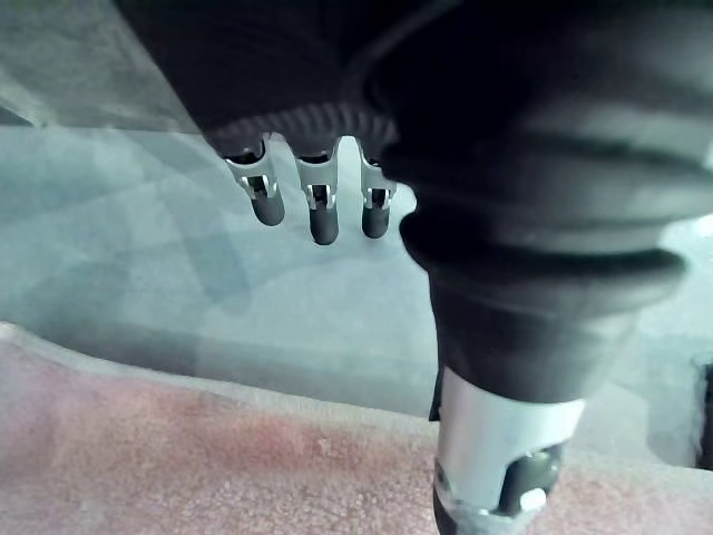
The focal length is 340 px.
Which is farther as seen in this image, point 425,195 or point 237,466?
point 237,466

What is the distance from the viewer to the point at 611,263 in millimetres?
50

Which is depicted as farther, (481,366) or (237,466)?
(237,466)

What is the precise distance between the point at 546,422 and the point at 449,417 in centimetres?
1.8

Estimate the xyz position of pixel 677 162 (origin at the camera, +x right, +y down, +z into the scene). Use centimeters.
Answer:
(4.2, -1.6, 4.4)

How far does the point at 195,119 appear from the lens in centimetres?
8.6

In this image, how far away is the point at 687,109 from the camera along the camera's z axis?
0.040 meters

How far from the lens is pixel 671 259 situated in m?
0.050

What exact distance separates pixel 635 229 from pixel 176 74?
0.092 meters

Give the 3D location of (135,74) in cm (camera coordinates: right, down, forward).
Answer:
(-8.6, -7.7, 12.4)

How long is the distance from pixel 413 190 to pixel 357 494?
0.114 meters

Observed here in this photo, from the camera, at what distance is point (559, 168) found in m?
0.046

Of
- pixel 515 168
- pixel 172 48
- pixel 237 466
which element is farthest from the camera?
pixel 237 466

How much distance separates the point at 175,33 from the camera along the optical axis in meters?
0.066

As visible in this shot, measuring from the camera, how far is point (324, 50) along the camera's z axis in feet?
0.221

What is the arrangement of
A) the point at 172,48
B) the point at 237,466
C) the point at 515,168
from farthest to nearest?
the point at 237,466
the point at 172,48
the point at 515,168

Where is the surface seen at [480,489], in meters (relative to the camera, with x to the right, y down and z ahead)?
(0.021, 0.039, 0.061)

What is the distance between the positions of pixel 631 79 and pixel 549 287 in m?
0.028

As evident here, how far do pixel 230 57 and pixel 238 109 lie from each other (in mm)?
12

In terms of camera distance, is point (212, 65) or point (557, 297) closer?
point (557, 297)

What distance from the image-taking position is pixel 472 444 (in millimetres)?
61

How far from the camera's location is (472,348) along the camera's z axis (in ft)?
0.197

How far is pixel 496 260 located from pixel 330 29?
5.3cm
